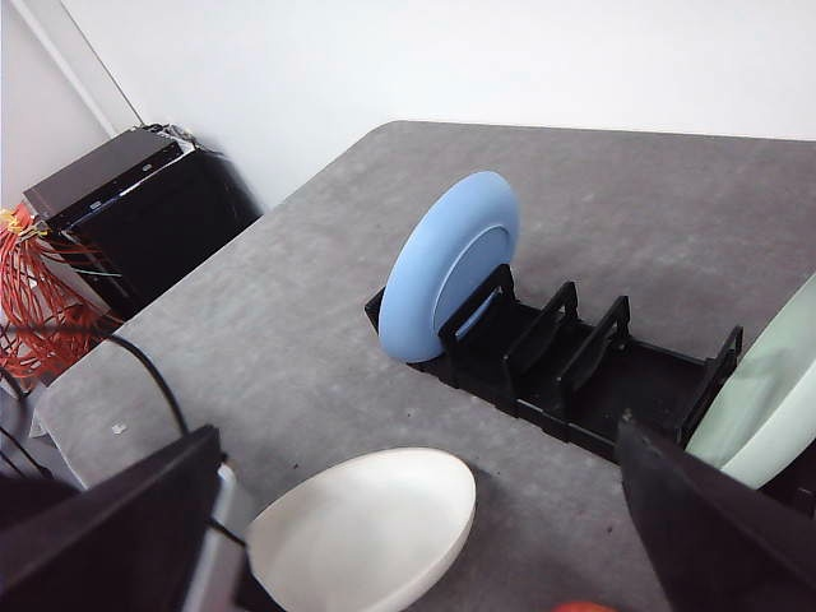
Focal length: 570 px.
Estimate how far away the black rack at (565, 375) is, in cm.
46.3
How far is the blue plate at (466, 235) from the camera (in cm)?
51.2
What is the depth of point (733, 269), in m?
0.57
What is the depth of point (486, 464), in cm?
50.2
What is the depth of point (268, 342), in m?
0.74
